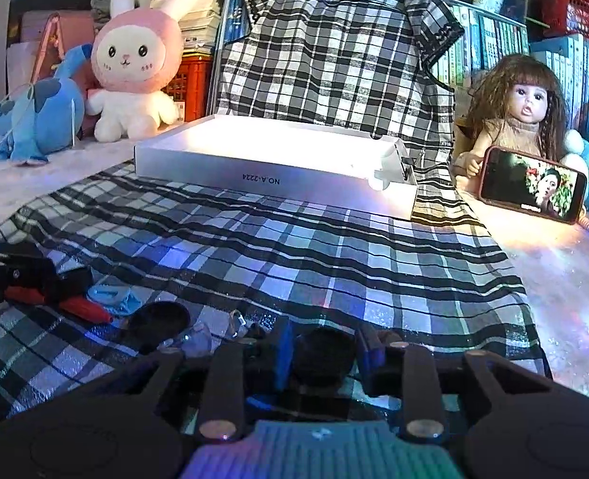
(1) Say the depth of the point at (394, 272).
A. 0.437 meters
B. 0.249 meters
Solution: B.
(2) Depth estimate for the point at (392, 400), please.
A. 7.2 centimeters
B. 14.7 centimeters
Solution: B.
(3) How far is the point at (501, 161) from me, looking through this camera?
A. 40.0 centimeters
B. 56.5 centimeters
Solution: A.
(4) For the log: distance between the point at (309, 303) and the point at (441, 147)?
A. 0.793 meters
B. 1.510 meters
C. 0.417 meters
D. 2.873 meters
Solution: C.
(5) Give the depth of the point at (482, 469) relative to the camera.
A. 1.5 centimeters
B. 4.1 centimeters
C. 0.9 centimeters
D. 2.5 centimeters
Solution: B.
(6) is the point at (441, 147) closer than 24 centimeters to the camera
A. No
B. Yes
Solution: A.
